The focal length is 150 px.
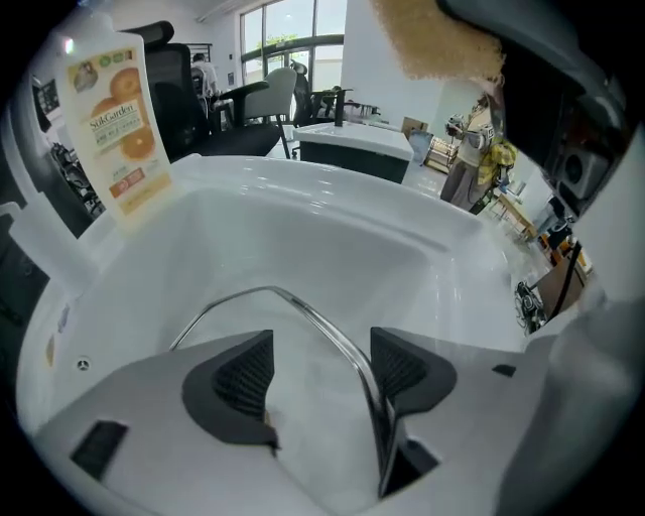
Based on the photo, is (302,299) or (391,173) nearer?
(302,299)

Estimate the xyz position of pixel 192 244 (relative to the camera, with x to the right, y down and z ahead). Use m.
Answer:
(-0.184, -0.018, 0.176)

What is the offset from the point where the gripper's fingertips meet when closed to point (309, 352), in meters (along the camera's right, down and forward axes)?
(-0.026, 0.072, 0.071)

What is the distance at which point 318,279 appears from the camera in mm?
171

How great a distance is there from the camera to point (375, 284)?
5.66 inches

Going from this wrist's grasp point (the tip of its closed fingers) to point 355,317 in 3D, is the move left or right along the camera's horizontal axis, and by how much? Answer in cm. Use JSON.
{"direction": "right", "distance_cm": 2.9}

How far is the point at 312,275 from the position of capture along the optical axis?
0.171 m

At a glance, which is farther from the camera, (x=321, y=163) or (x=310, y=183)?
(x=321, y=163)

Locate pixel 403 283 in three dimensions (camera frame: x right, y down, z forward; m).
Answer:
(0.071, 0.024, 0.125)

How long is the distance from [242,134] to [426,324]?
696 mm

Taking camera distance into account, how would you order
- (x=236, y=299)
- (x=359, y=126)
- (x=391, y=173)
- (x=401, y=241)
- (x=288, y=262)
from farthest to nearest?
(x=359, y=126)
(x=391, y=173)
(x=236, y=299)
(x=288, y=262)
(x=401, y=241)

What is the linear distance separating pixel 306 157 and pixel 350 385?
637 mm

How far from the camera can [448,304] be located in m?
0.089

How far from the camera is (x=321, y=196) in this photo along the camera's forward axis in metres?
0.139

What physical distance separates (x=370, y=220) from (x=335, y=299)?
10.0cm

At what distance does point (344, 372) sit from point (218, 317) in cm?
20.3

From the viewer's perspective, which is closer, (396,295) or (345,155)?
(396,295)

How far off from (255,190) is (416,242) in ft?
0.546

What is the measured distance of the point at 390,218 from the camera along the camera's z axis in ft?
0.416

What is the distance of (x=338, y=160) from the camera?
0.476 meters

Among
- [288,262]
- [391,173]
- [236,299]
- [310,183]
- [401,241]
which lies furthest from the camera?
[391,173]

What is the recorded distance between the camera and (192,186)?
161mm

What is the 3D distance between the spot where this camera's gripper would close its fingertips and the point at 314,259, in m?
0.072

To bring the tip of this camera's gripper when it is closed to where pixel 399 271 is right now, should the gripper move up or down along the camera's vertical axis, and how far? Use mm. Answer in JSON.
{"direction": "up", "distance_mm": 40}

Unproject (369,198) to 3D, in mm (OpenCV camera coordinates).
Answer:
(44, -56, 136)

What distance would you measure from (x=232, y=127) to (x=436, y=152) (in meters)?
3.791

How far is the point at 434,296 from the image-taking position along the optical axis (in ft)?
0.322
